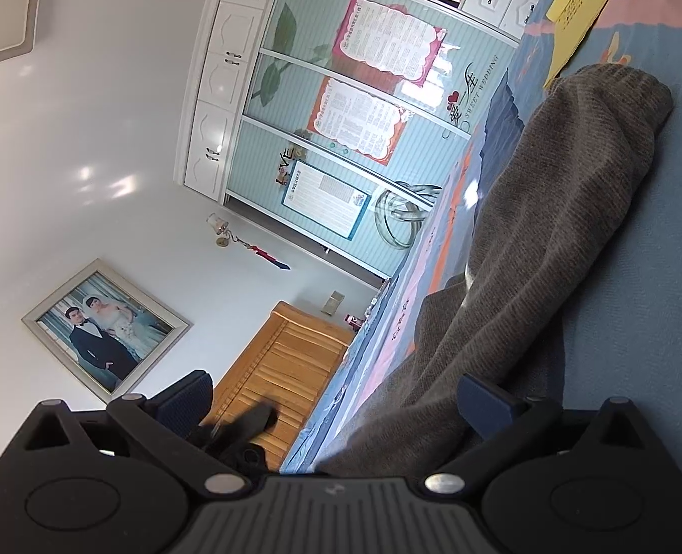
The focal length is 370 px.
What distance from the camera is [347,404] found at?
2.888 feet

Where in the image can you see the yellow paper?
(582, 3)

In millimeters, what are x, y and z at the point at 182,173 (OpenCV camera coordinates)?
(-1460, -959, 3158)

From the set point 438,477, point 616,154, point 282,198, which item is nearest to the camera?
point 438,477

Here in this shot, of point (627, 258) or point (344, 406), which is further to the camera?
point (344, 406)

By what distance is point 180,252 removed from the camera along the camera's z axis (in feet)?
8.73

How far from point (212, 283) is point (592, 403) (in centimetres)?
264.7

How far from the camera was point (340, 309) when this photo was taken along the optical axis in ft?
9.25

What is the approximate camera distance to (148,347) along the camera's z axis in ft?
6.64

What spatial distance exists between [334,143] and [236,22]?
1.23 meters

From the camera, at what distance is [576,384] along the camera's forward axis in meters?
0.13

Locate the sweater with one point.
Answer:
(561, 220)

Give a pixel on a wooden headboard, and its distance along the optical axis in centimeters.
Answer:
(285, 369), 204.5 centimeters

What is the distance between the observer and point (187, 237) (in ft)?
9.18

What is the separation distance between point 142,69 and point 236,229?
153.2 cm

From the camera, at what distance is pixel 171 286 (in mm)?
2407

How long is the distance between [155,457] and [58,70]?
2392mm

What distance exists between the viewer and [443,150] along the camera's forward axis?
2.34 m

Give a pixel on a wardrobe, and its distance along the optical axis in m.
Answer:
(361,108), 2.373 m

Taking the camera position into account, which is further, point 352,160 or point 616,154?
point 352,160

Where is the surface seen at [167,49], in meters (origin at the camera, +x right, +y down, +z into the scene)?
(-1.252, -1.659, 2.149)
